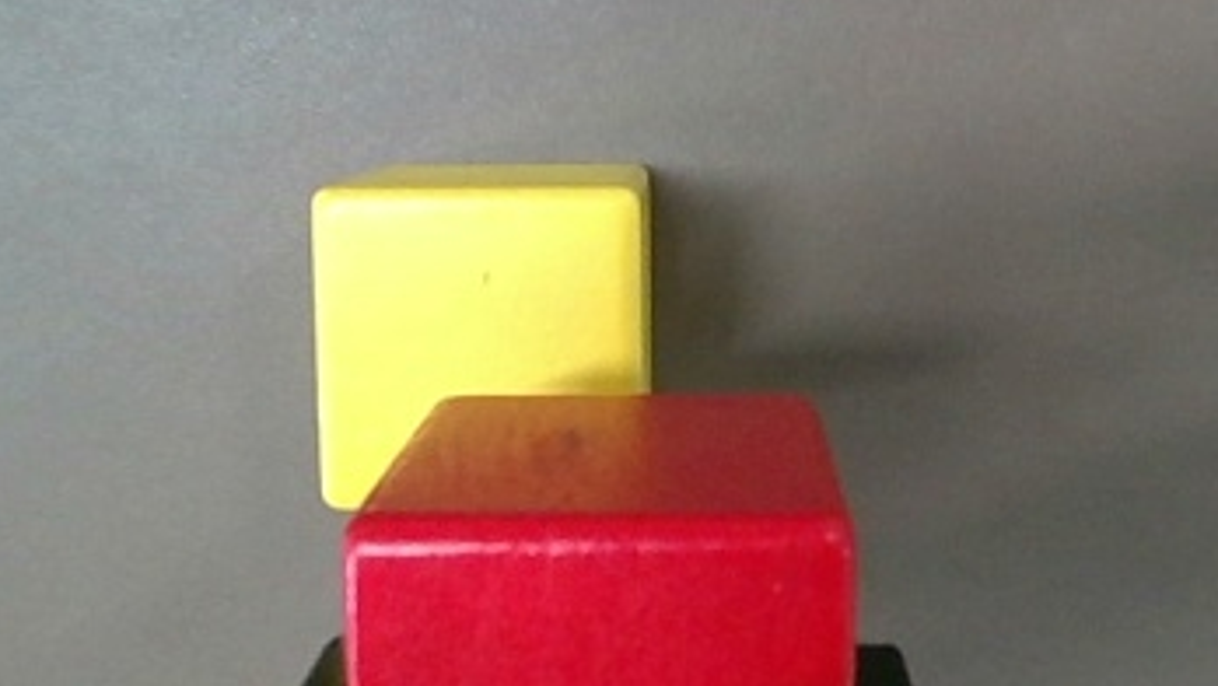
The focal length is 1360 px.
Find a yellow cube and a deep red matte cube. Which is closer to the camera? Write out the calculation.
Yellow cube: pixel (463, 281), depth ≈ 20.0 cm
Deep red matte cube: pixel (596, 586), depth ≈ 13.1 cm
Depths: 13.1 < 20.0
Closer to the camera: deep red matte cube
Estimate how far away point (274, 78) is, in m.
0.248
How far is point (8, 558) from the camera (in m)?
0.259
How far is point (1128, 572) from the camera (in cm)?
25.9
